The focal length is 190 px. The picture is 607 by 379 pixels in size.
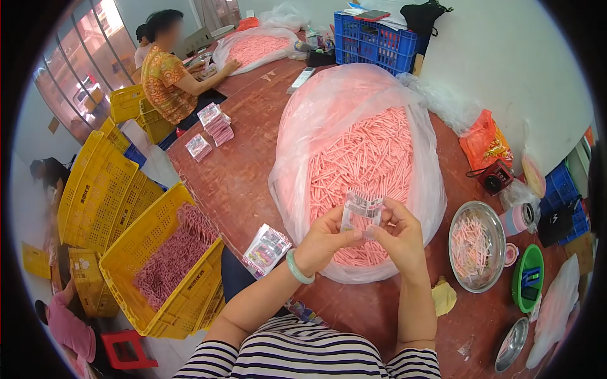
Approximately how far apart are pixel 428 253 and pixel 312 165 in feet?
1.236

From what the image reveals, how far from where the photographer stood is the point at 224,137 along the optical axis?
60.6 centimetres

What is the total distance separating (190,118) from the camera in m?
0.927

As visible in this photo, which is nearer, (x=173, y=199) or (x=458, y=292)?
(x=458, y=292)

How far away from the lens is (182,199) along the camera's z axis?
2.610 ft

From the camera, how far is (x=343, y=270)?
373mm

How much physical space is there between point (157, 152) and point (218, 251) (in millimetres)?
1904

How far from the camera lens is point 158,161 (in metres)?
1.627

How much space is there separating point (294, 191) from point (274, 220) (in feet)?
0.382

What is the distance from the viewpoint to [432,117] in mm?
608

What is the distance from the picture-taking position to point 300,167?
41.6 cm

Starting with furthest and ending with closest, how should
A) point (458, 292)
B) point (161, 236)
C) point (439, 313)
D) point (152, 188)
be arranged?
1. point (152, 188)
2. point (161, 236)
3. point (458, 292)
4. point (439, 313)

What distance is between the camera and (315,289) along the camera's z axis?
0.407 m

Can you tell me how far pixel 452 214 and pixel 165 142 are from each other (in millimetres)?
1860

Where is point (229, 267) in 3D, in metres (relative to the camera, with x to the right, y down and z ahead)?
(-0.240, 0.234, 0.522)

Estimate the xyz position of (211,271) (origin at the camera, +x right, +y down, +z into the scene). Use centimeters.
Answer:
(-35.3, 29.8, 59.9)

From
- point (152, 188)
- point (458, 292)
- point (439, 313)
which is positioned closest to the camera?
point (439, 313)

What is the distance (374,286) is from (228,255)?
0.424 meters

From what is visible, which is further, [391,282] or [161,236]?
[161,236]

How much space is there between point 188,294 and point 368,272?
1.870 ft

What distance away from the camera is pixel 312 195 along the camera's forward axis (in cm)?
43.9

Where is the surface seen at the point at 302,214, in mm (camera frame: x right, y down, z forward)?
(-11, 51, 400)
